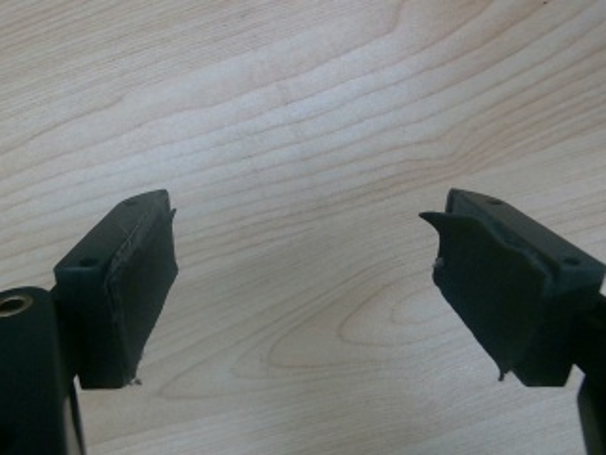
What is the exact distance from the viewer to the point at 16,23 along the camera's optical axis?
0.619 feet

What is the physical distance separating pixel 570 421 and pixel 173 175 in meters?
0.18

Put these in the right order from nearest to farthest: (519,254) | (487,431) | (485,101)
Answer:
1. (519,254)
2. (487,431)
3. (485,101)

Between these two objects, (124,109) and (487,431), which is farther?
(124,109)

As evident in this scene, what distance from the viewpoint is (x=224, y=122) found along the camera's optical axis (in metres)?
0.18

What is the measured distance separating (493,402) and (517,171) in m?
0.09

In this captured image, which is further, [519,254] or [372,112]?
[372,112]

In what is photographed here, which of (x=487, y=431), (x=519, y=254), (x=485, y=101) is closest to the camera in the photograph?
(x=519, y=254)

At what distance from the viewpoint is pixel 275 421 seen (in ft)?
0.53

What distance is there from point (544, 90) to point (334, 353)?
142 millimetres

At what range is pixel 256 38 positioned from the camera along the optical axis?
0.19 m

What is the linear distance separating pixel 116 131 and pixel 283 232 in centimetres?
8.8

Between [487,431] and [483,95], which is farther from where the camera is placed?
[483,95]

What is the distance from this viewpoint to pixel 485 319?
9.3 centimetres

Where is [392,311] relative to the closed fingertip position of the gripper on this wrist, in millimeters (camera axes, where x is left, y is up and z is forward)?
(-37, -38, 58)

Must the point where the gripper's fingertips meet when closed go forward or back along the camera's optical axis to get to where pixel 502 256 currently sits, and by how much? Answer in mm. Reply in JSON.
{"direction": "back", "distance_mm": 22}

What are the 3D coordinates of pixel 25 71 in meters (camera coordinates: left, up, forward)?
(0.131, 0.074, 0.185)

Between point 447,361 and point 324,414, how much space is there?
0.171ft

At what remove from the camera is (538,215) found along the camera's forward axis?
0.17 metres

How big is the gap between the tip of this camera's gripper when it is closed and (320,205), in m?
0.07

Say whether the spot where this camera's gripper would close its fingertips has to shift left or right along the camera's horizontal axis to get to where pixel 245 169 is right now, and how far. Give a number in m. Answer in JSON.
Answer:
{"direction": "left", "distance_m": 0.023}

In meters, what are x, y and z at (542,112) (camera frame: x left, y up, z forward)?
(-0.101, 0.048, 0.179)

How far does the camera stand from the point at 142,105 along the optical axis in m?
0.18

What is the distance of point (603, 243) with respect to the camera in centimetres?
17.0

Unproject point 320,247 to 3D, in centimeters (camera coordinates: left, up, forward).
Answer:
(-0.7, -0.8, 17.1)

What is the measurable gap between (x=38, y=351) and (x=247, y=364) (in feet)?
0.37

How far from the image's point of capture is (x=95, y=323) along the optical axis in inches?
2.85
